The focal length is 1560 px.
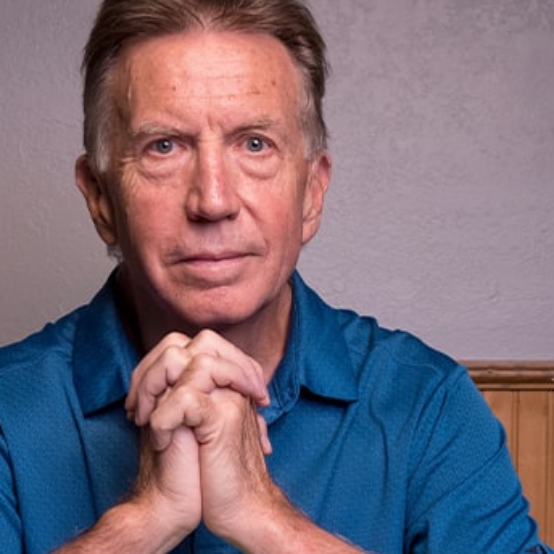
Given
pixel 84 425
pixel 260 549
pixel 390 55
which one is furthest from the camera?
pixel 390 55

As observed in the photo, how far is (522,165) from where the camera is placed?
2681 millimetres

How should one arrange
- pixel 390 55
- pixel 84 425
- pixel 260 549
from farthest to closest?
1. pixel 390 55
2. pixel 84 425
3. pixel 260 549

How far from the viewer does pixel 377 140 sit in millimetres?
2666

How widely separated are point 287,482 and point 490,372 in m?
1.05

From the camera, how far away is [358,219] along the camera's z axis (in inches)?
105

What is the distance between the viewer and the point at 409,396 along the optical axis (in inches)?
66.9

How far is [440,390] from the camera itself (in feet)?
5.61

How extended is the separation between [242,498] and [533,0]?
1.49 metres

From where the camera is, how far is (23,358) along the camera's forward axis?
172 cm

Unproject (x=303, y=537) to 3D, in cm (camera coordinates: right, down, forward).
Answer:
(2, 24, 142)

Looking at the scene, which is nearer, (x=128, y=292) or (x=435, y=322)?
(x=128, y=292)

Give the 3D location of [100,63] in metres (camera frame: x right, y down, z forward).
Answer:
(-0.20, -0.24, 1.75)

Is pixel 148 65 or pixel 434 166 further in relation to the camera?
pixel 434 166

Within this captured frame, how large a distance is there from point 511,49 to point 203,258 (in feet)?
3.93

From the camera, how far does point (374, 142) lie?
2.67m

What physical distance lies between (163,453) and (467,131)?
1.36 meters

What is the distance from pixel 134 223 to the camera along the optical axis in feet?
5.49

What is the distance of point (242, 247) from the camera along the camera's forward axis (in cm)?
165

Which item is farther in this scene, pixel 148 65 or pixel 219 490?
pixel 148 65

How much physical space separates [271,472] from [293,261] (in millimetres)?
236

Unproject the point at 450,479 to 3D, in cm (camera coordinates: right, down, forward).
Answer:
(18, 21, 165)

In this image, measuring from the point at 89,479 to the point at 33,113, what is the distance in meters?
1.10
